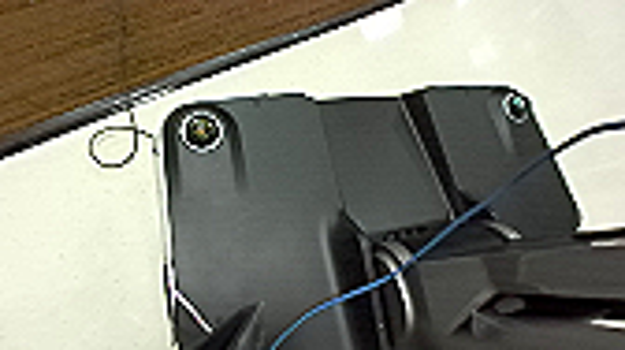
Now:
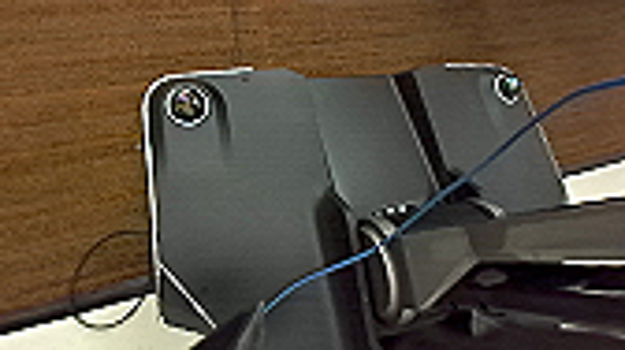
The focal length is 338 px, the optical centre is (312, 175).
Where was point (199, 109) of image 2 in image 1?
[213, 135]
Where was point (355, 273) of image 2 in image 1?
[370, 299]
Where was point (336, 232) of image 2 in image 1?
[350, 255]
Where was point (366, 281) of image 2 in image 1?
[381, 306]
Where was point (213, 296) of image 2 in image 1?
hidden
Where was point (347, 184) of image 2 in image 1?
[359, 206]
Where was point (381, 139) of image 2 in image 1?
[392, 161]
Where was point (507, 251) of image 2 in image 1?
[527, 283]
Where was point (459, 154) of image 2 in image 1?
[470, 175]
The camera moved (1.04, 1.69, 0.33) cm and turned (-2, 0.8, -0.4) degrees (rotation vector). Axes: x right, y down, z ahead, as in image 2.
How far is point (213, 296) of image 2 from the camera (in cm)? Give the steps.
In image 1: hidden, so can't triangulate
Estimated depth ~ 38.2 cm
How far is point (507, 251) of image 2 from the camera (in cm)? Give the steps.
In image 1: (527, 283)
Lens distortion: small
Corrected for the turn = (527, 283) rotated by (2, -0.8, 0.4) degrees = (518, 271)
Disparity in y = 271 - 251 = 20 px
Pixels from centre = 271 - 175 = 96 px
Depth = (focal length * move down - pixels from centre * move ahead) / disparity = (338 * 1.69 - 96 * 0.33) / 20 = (571.22 - 31.68) / 20 = 539.54 / 20 = 27.0 cm
